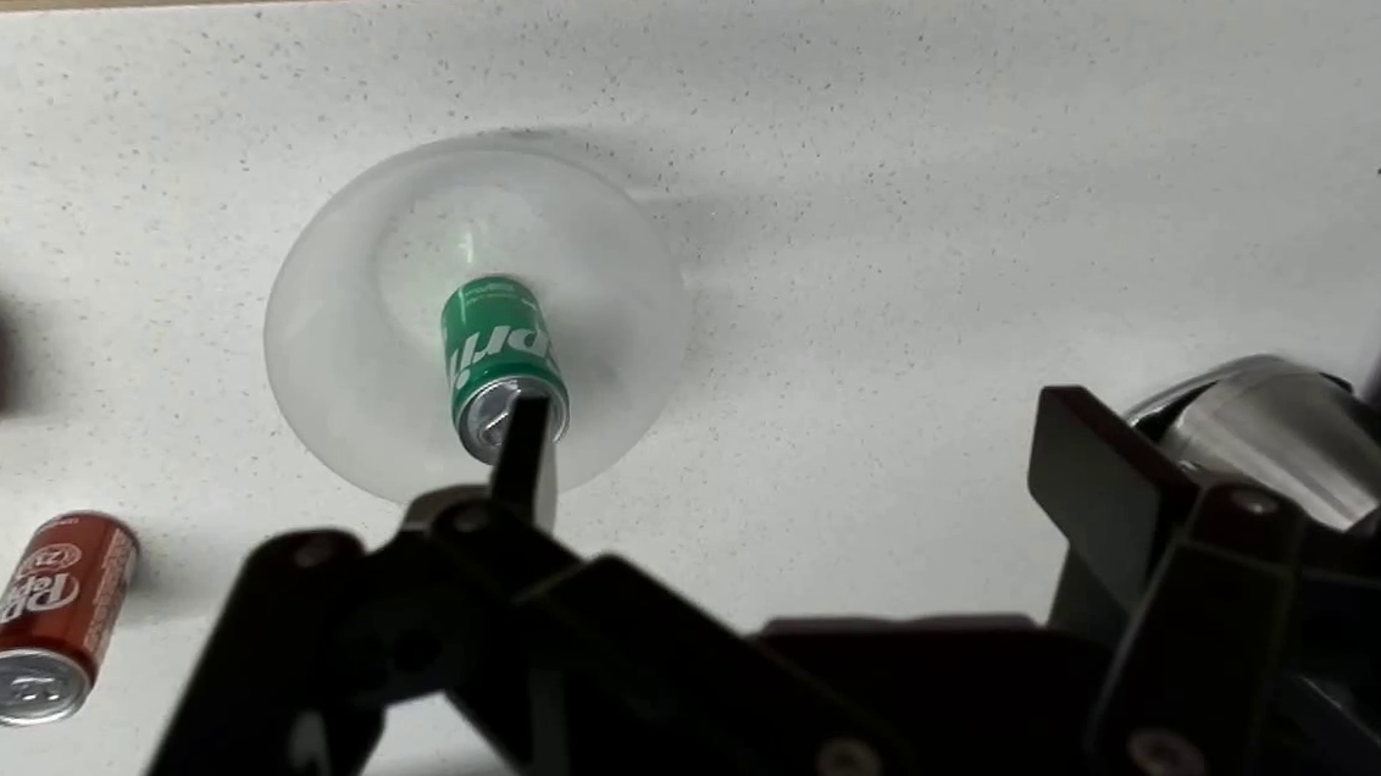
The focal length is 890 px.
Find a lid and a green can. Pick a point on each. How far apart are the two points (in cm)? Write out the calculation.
Lid: at (25, 682), depth ≈ 44.1 cm
Green can: at (502, 365), depth ≈ 43.3 cm
Gap in the image plane ≈ 28.3 cm
Depth gap = 44.1 - 43.3 = 0.8 cm
Distance = √(gap in the image plane² + depth gap²) = √(28.3² + 0.8²) = 28.3 cm
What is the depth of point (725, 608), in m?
0.683
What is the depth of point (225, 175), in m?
0.446
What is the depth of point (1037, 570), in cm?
74.1
